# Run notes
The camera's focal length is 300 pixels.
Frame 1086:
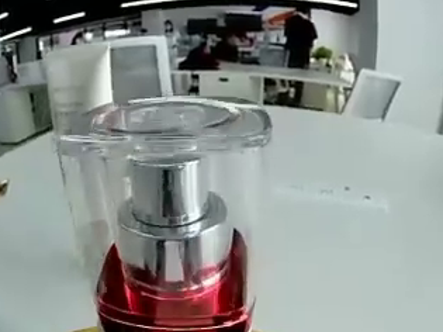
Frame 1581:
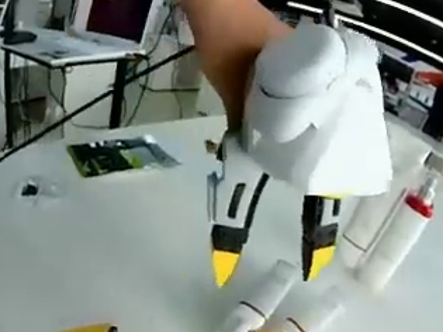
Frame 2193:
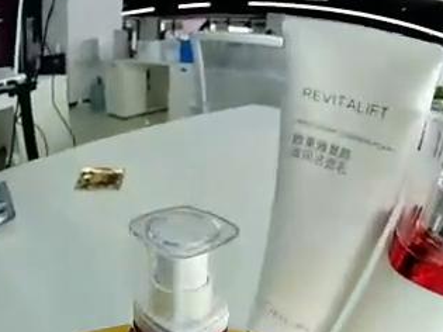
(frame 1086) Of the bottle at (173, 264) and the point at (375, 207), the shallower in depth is the bottle at (173, 264).
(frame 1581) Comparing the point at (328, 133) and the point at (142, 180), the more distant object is the point at (142, 180).
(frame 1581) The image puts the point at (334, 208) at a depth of 0.204 m.
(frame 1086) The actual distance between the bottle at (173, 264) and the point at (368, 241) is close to 0.291 m.
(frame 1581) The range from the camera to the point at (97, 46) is 0.638 m.
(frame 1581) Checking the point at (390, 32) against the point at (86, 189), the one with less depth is the point at (86, 189).
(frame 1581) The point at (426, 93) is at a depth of 3.667 m.
